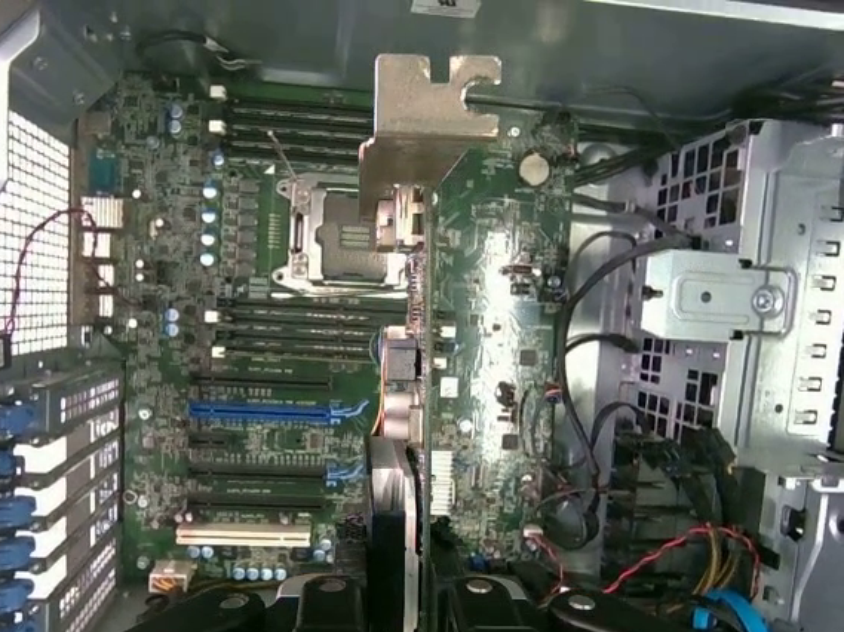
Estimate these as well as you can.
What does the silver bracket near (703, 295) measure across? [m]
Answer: about 0.048 m
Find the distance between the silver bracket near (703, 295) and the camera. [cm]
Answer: about 31.5 cm
